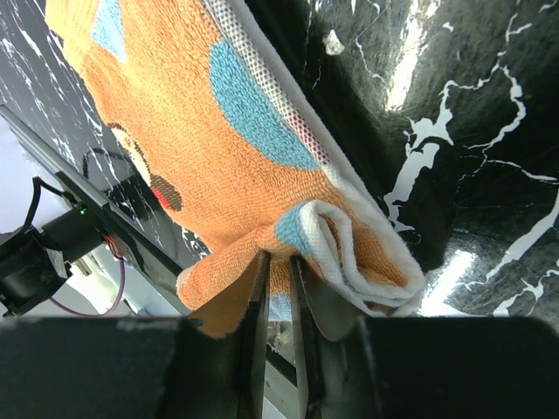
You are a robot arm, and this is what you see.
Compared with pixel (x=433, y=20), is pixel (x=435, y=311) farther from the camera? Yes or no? Yes.
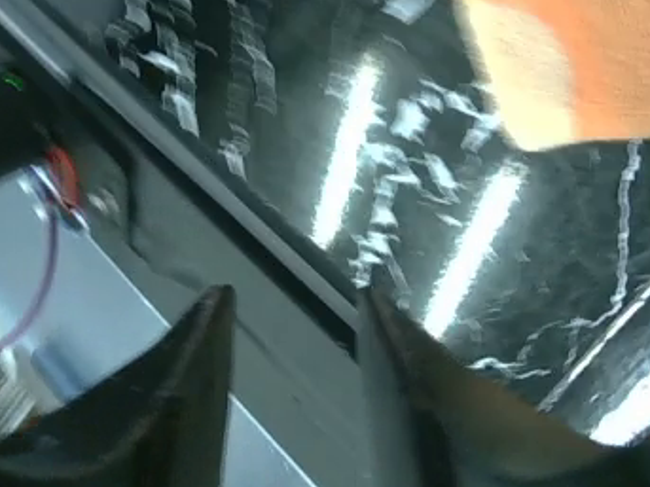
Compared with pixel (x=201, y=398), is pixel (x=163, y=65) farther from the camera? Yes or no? Yes.
